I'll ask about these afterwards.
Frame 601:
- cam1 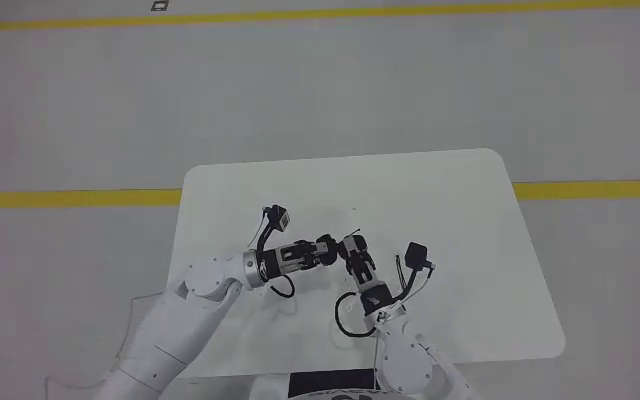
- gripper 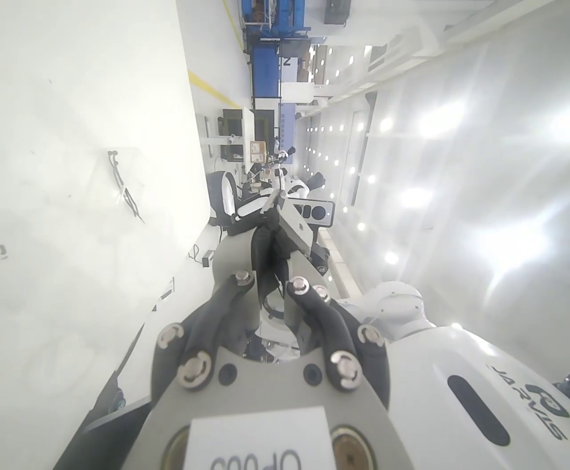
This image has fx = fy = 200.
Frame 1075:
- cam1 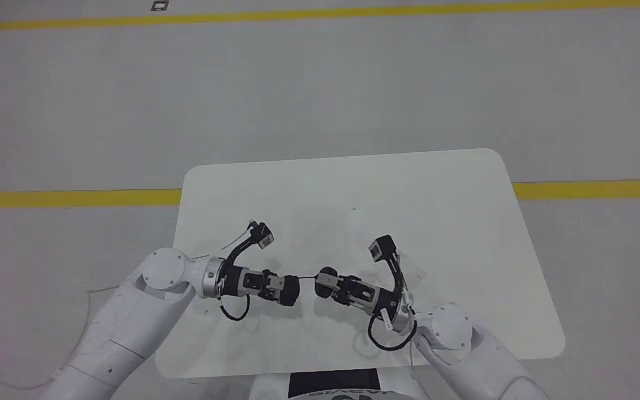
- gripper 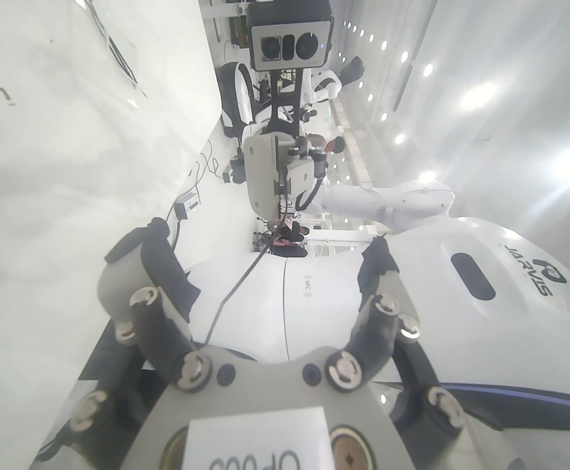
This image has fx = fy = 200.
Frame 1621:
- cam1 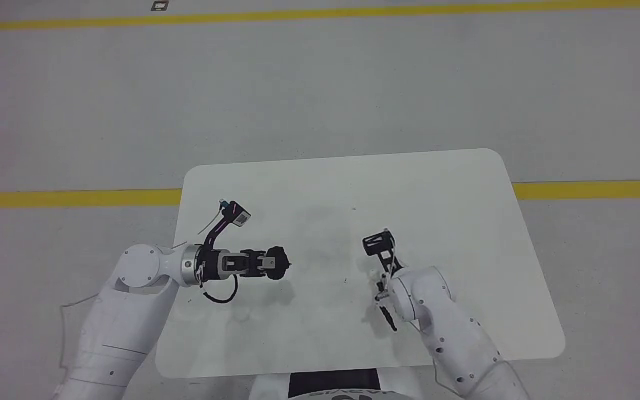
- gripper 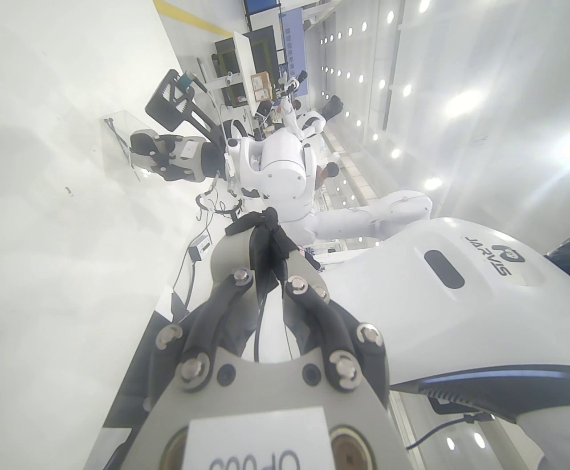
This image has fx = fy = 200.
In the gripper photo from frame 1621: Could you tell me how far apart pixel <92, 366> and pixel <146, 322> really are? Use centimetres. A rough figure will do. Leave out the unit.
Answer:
9
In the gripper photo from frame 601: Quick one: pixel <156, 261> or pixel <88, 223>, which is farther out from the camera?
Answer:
pixel <156, 261>
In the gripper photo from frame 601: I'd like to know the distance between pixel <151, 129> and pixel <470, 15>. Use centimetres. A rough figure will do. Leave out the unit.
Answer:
653
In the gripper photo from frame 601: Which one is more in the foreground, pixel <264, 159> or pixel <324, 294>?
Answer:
pixel <324, 294>
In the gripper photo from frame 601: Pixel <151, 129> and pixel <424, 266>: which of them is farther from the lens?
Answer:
pixel <424, 266>
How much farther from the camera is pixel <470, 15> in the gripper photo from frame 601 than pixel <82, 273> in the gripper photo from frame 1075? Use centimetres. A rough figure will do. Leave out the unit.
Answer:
354
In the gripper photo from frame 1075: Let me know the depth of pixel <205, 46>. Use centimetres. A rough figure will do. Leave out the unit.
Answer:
50
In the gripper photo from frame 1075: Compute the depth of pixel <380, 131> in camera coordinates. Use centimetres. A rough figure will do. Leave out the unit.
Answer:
516
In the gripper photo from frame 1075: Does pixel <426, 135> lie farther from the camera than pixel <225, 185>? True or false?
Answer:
true
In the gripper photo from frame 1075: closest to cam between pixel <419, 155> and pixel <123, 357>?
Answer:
pixel <123, 357>
